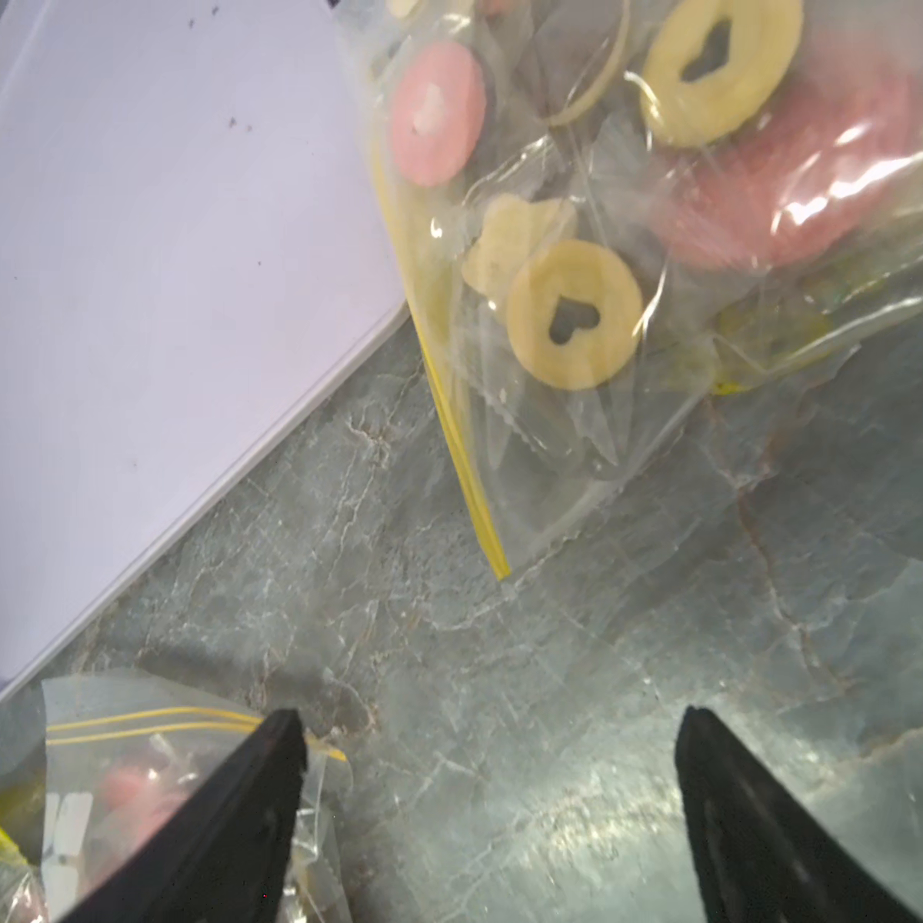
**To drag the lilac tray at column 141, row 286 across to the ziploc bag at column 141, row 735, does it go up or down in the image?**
down

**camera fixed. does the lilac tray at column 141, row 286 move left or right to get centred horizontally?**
right

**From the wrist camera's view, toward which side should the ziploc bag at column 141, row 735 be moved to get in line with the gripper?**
right

